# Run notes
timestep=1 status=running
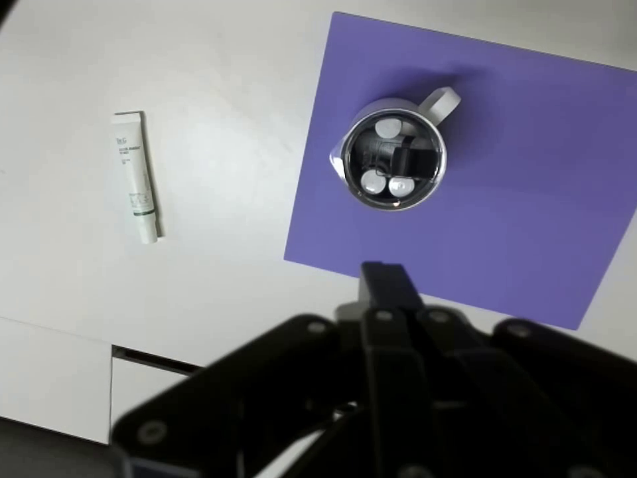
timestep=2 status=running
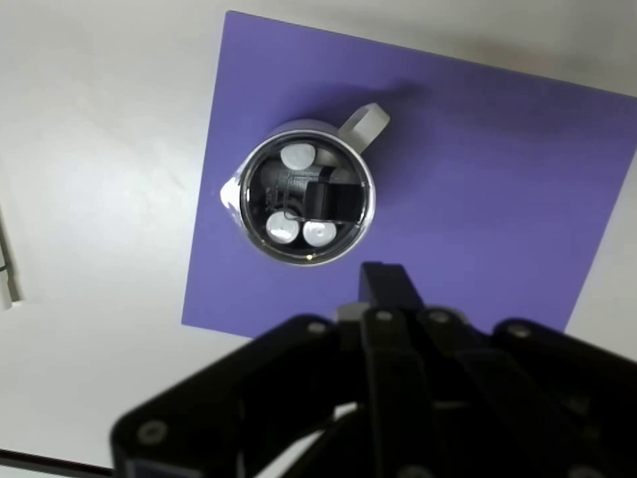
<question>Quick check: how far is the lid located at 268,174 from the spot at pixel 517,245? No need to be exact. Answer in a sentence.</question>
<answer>The direct distance between the lid located at 268,174 and the spot at pixel 517,245 works out to 22 cm.</answer>
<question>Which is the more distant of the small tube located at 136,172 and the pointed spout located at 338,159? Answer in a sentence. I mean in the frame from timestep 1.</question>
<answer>Looking at the small tube located at 136,172 and the pointed spout located at 338,159, the one further back is the small tube.</answer>
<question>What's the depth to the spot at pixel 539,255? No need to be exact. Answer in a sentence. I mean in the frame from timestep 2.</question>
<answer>By my estimate, the spot at pixel 539,255 is 41 cm from the camera.</answer>
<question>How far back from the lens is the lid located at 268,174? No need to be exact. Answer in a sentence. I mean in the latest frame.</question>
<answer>The depth of the lid located at 268,174 is 31 cm.</answer>
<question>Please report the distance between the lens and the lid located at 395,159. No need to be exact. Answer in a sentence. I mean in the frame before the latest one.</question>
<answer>The lid located at 395,159 appears at a camera distance of 40 cm.</answer>
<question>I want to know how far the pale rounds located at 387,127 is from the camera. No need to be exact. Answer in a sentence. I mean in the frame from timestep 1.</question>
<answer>The range from the camera to the pale rounds located at 387,127 is 40 cm.</answer>
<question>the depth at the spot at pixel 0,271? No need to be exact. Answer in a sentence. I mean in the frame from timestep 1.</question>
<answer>Seen from the camera, the spot at pixel 0,271 lies at a depth of 61 cm.</answer>
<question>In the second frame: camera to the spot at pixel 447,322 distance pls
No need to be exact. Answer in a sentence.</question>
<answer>The distance between the lens and the spot at pixel 447,322 is 13 cm.</answer>
